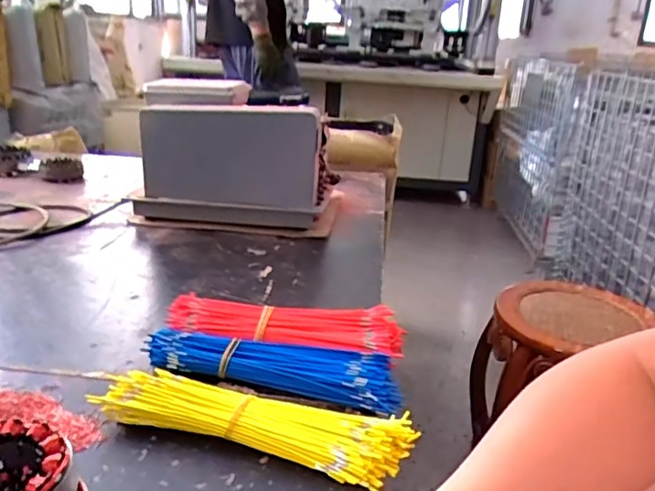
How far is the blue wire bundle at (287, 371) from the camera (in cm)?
57.1
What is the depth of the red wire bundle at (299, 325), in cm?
62.9
